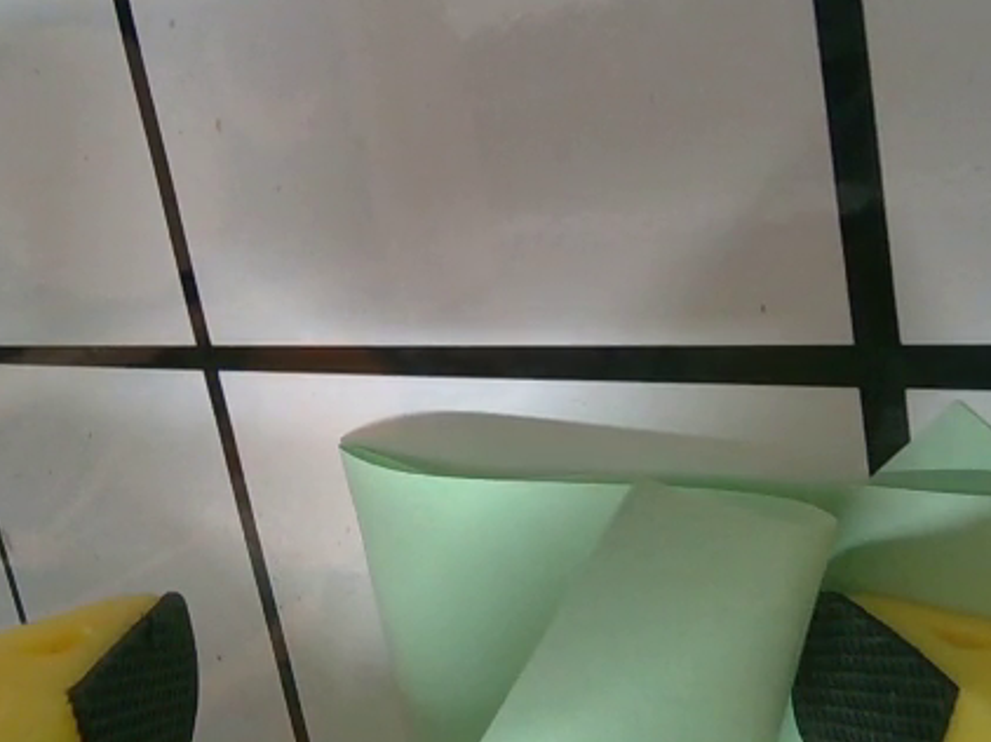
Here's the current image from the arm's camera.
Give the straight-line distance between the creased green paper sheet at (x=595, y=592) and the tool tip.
1.0 cm
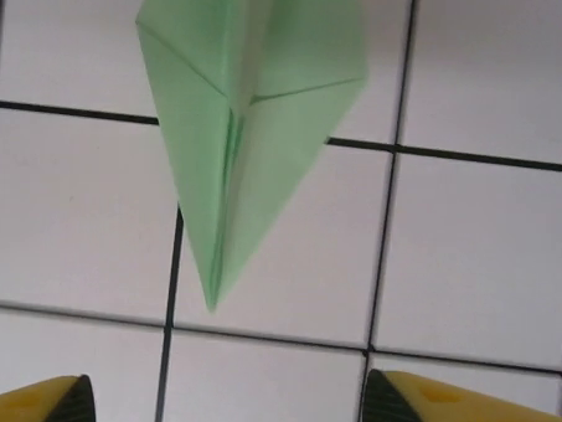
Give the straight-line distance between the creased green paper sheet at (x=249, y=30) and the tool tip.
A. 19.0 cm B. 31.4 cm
A
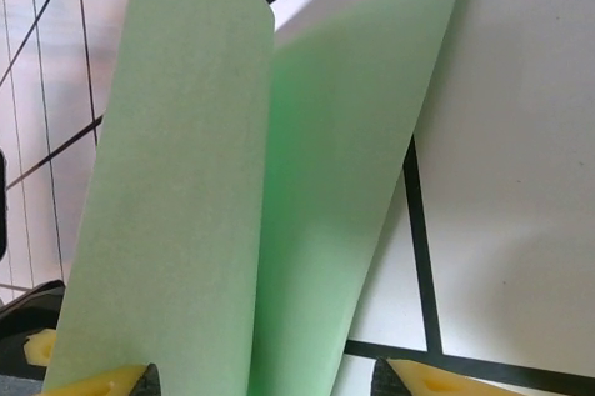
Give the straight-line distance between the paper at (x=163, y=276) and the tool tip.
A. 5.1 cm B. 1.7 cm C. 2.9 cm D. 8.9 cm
C
